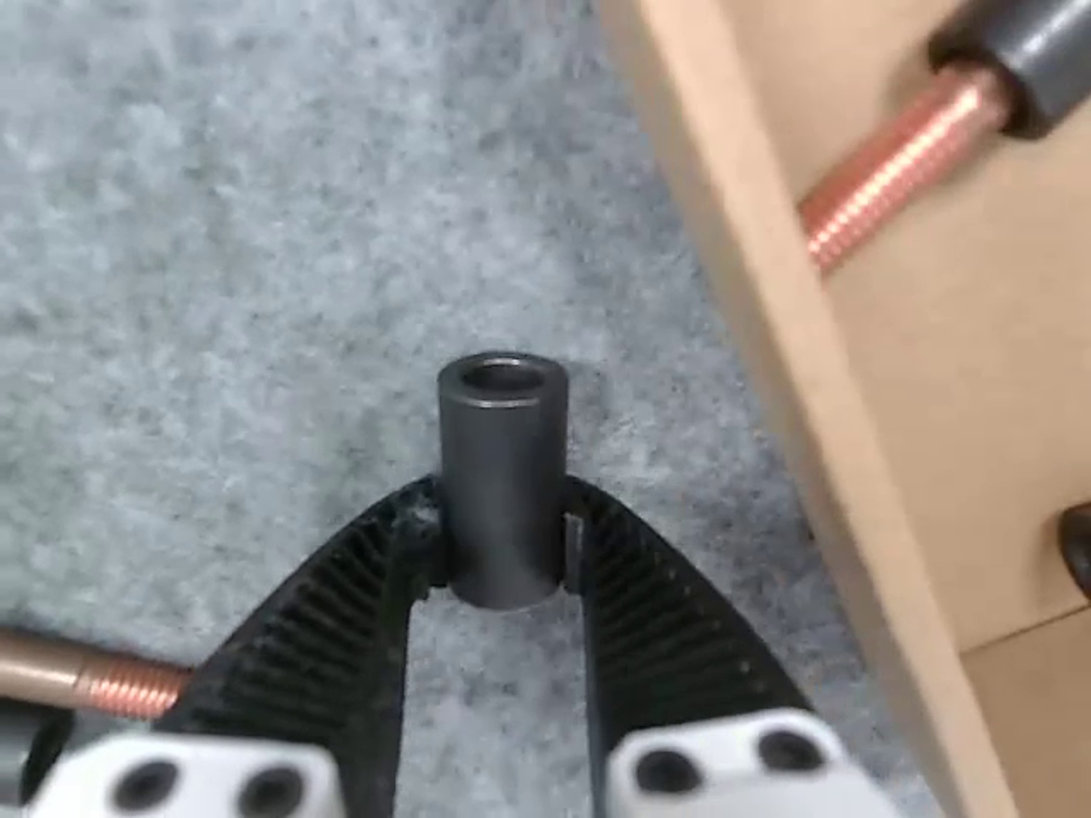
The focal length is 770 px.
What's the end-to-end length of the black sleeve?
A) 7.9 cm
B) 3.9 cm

B)

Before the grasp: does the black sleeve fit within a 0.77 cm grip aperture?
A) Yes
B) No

B)

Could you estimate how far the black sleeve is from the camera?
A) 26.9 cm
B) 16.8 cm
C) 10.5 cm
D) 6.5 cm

C)

